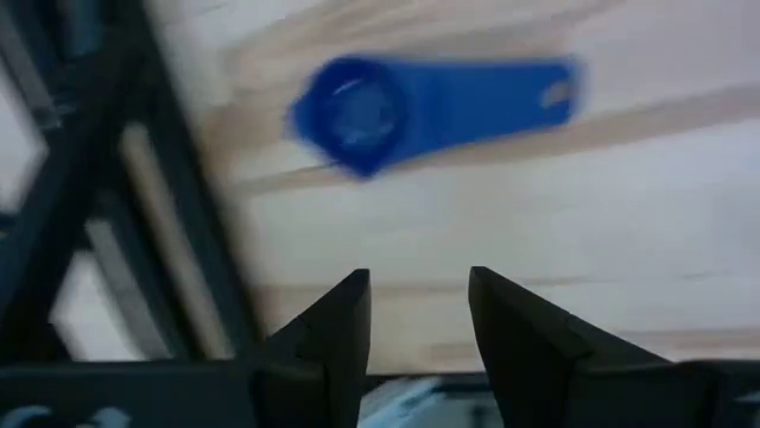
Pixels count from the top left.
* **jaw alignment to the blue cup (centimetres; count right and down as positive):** -1, -4
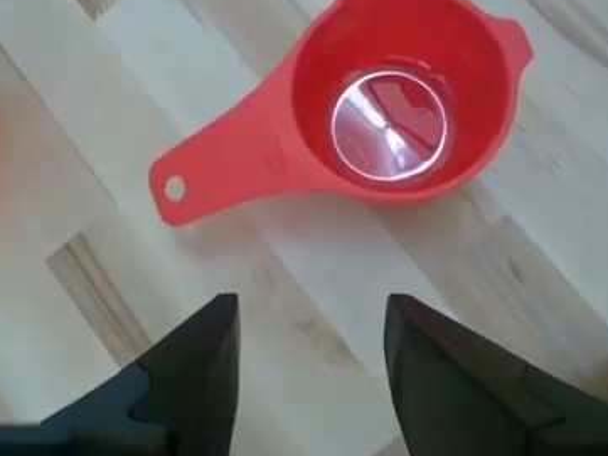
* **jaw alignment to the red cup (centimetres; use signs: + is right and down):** 4, -2
